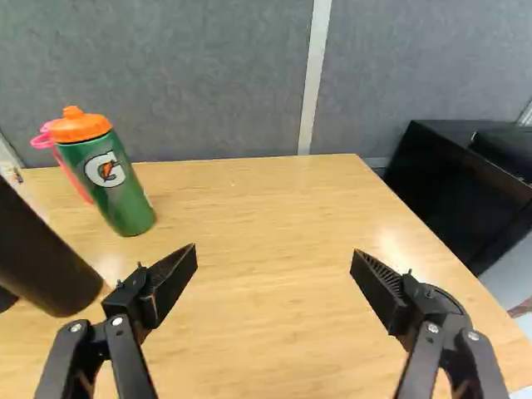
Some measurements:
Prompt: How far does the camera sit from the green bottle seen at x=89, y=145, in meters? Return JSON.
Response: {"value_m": 0.265}

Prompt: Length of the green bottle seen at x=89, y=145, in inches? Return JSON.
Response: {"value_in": 8.6}

